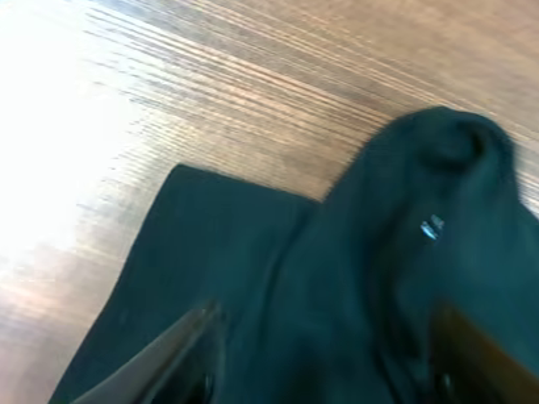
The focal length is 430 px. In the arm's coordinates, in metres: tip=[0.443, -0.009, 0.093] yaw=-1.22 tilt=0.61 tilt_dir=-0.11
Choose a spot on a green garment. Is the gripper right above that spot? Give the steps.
Green garment: pixel (326, 274)
Spot straight below the gripper: (260, 258)
Gap right in the image ~ 0.031 m
Gap up in the image ~ -0.008 m
Image right, in the arm's axes = (cos(yaw), sin(yaw)) = (cos(-1.22), sin(-1.22)) = (0.344, -0.939)
Image up, in the arm's axes = (-sin(yaw), cos(yaw)) = (0.939, 0.344)
Move = gap right * image right + gap up * image up = 0.031 * (0.344, -0.939) + (-0.008) * (0.939, 0.344) = (0.003, -0.032) m
Target = tip + move = (0.443, -0.009) + (0.003, -0.032) = (0.446, -0.041) m
Length of the move = sqrt(0.003**2 + (-0.032)**2) = 0.032 m
Lined up (within 0.02 m)? 0.032 >= 0.02, so no
